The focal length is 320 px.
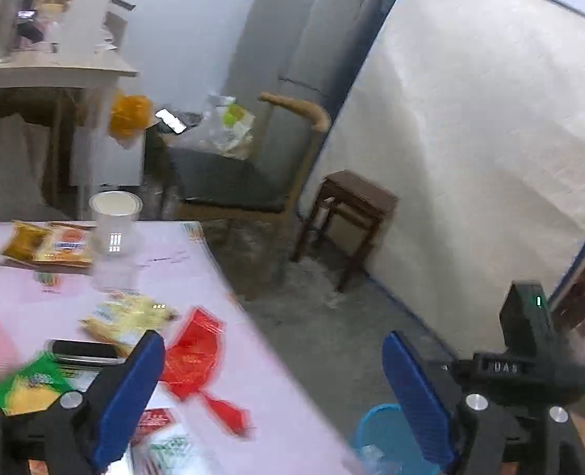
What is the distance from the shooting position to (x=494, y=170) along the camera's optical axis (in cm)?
115.6

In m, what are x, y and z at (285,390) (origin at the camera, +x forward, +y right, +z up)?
(0.361, -0.006, -0.187)

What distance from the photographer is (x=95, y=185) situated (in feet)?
2.161

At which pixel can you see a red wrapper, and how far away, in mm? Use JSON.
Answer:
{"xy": [197, 362], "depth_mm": 327}

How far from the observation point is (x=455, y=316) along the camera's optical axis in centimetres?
130.7

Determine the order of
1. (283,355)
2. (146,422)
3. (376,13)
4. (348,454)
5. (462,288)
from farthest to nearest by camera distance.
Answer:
(376,13) → (462,288) → (283,355) → (348,454) → (146,422)

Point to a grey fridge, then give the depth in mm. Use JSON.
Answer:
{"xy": [301, 34], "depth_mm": 1405}

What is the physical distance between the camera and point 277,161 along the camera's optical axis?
71.90 inches

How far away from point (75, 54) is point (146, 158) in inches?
45.90

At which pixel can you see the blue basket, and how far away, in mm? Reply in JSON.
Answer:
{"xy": [390, 450], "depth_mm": 707}

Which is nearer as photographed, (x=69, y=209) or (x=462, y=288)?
(x=69, y=209)

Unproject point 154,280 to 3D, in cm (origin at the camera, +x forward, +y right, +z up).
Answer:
(43.3, -20.1, -6.1)

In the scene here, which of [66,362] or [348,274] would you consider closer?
[66,362]

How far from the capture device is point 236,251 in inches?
54.24

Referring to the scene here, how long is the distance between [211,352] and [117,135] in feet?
4.525

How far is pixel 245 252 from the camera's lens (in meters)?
1.405

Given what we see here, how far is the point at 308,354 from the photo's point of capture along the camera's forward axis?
3.393 feet

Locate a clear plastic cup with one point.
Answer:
[116, 216]

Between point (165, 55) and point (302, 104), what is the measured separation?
1180mm

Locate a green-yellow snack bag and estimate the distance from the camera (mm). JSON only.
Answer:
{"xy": [25, 388], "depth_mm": 189}

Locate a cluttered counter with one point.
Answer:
[9,70]

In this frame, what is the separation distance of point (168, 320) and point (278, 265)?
104.8 cm

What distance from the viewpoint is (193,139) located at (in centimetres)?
136.2
